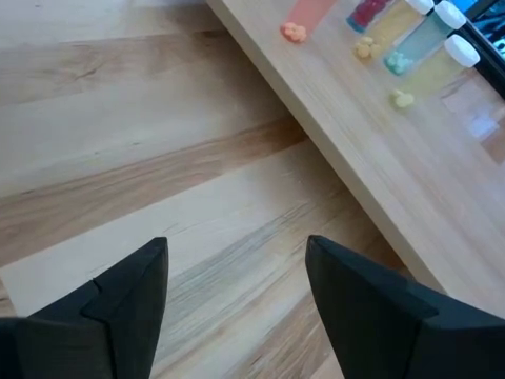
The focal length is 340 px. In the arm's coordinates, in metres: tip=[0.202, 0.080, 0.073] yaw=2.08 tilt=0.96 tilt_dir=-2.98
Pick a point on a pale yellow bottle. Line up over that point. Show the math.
Pale yellow bottle: at (453, 58)
Where the gripper would land: (154, 306)
Gap right in the image ≈ 0.180 m
Gap up in the image ≈ 0.170 m
Image right, in the arm's axes = (cos(yaw), sin(yaw)) = (cos(2.08), sin(2.08)) = (-0.487, 0.873)
Image up, in the arm's axes = (-sin(yaw), cos(yaw)) = (-0.873, -0.487)
Move = gap right × image right + gap up × image up = 0.180 × (-0.487, 0.873) + 0.170 × (-0.873, -0.487) = (-0.236, 0.074) m
New position = tip + move = (0.202, 0.080) + (-0.236, 0.074) = (-0.034, 0.154) m
Distance to move = √((-0.236)² + 0.074²) = 0.247 m
Lined up before the move (within 0.02 m)? 0.247 ≥ 0.02, so no
